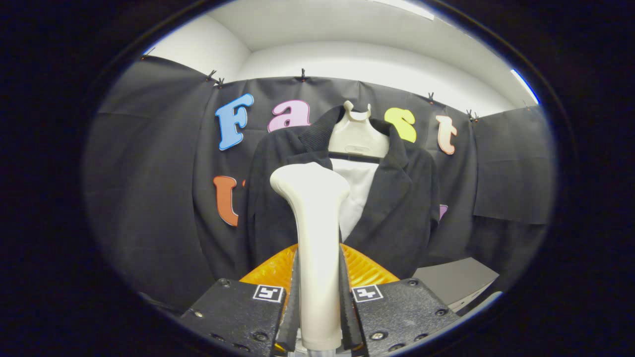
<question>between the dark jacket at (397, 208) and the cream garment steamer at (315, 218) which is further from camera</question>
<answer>The dark jacket is farther.</answer>
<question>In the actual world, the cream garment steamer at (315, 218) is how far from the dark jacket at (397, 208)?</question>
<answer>0.204 m or so.</answer>
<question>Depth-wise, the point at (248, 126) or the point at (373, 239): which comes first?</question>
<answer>Pretty sure it's the point at (373, 239).</answer>
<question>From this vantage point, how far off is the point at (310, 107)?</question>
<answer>Approximately 0.721 m.</answer>
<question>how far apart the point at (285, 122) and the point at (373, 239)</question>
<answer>They're about 0.692 m apart.</answer>
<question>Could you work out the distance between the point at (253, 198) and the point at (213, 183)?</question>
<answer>I get 0.616 m.</answer>
